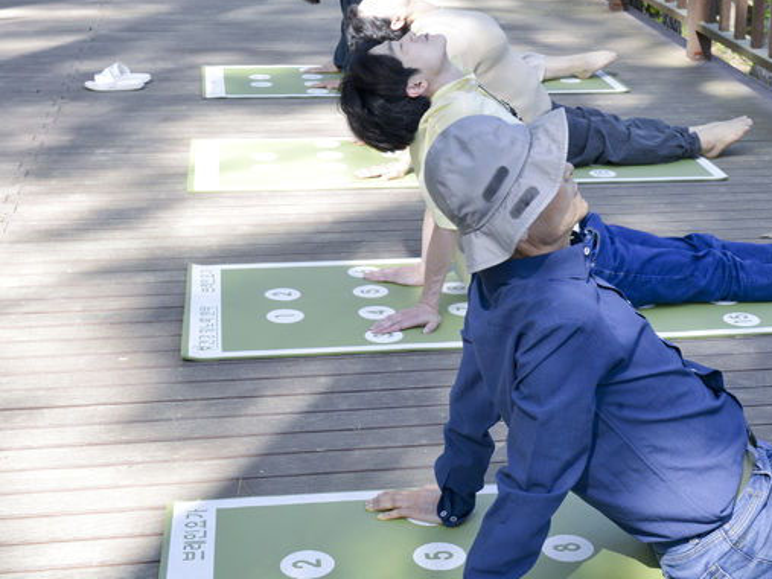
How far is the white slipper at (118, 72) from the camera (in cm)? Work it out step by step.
Edges: (93, 76), (151, 75)
Actual size parallel to the image plane ≈ 24.2 cm
Apparent size = √((151 - 93)² + (76 - 75)²) = 58 px
Focal length ≈ 1300 px
Distance = focal length · actual size / apparent size = 1300 · 24.2 / 58 = 542.4 cm
